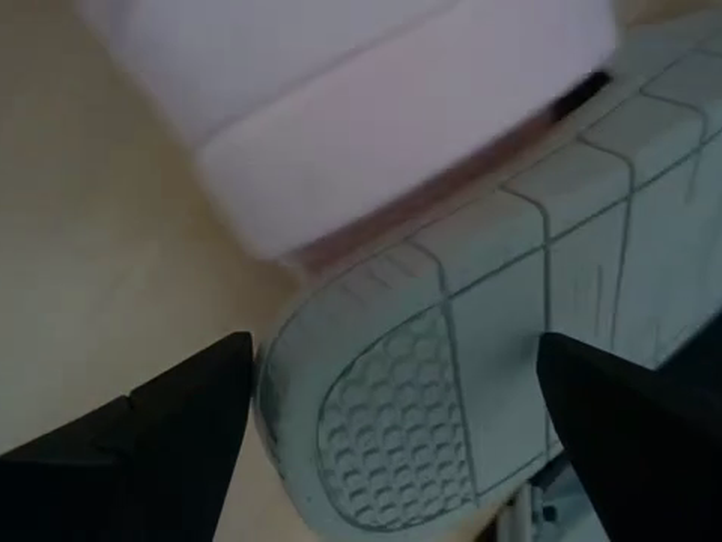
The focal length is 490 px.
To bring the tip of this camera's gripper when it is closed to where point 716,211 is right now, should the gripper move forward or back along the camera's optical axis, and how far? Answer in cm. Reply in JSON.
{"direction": "forward", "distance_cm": 2.4}

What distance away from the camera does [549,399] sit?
0.10 m

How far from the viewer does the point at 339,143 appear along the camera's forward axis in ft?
0.23

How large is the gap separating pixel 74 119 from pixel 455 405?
0.341 ft

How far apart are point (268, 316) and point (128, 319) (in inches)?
1.59

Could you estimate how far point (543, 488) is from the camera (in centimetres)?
25.9

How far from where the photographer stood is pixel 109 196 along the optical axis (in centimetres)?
11.5

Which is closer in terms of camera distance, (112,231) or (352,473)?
(352,473)

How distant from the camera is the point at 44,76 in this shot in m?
0.10

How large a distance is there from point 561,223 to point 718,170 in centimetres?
5.9

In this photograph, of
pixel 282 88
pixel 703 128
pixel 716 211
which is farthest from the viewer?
pixel 716 211

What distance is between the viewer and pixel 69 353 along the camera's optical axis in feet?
0.41

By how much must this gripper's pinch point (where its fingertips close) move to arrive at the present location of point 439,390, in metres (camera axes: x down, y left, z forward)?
(0.004, -0.008, -0.010)

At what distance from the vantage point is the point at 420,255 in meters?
0.09

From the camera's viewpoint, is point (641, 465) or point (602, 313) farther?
point (602, 313)

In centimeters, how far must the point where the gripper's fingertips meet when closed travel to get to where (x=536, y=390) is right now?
3.7

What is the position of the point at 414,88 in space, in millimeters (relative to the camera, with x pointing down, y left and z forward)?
(-27, -8, 72)

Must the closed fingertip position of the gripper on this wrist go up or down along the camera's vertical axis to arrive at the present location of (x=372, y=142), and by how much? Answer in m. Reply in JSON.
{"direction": "up", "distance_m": 0.039}

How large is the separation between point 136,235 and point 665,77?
13.4 cm

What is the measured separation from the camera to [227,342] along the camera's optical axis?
0.10 meters

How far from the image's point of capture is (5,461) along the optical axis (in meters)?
0.04

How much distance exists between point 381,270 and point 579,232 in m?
0.04

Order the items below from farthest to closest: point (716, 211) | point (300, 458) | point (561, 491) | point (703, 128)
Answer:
point (561, 491)
point (716, 211)
point (703, 128)
point (300, 458)

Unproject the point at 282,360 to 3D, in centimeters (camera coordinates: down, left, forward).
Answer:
(1.6, 1.4, 8.7)

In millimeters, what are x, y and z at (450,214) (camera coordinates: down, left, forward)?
(-11, -17, 93)

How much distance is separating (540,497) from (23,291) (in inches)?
10.06

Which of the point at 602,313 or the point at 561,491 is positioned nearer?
the point at 602,313
